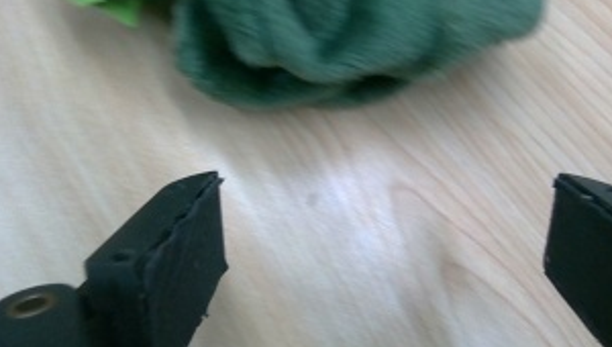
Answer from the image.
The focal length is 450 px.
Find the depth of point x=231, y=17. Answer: 4.6 in
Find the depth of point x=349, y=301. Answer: 5.0 in
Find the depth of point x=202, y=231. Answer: 3.2 in
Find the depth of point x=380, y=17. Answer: 4.7 in
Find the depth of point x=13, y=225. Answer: 5.2 in
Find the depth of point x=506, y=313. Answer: 5.0 in
